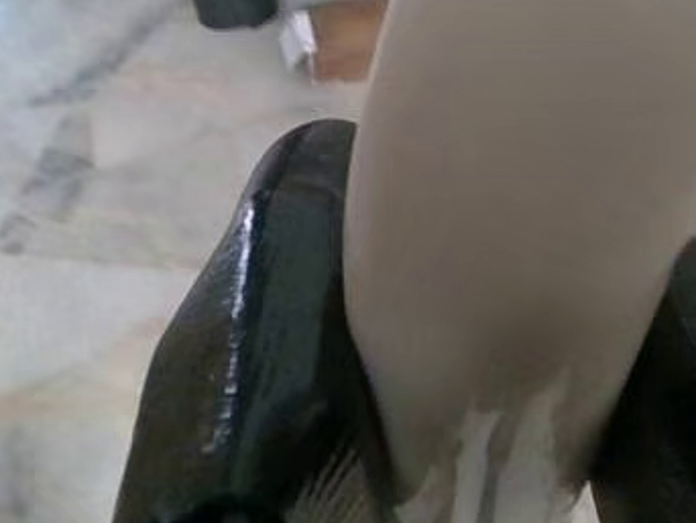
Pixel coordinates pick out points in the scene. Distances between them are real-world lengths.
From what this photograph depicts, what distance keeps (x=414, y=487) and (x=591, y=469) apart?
16 mm

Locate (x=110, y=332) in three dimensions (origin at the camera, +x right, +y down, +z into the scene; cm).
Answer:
(-27.9, 8.2, 99.4)

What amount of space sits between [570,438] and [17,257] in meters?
1.112

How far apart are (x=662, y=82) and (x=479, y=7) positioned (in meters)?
0.017

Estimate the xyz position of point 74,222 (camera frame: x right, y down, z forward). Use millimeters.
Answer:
(-365, -53, 1108)

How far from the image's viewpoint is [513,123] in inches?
2.87

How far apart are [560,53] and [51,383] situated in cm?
97.8

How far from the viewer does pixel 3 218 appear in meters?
1.133

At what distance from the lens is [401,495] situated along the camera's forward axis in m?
0.073

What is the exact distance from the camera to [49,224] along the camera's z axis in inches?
43.79

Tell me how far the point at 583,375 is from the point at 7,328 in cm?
104.8

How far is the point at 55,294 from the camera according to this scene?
1.038 m

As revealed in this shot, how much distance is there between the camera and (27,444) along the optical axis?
928 mm

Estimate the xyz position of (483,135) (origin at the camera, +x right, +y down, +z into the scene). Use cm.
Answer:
(1.2, -1.2, 7.4)

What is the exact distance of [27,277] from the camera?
1.061 meters

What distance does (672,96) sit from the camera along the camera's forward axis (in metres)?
0.068

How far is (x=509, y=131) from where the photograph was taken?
0.240 feet
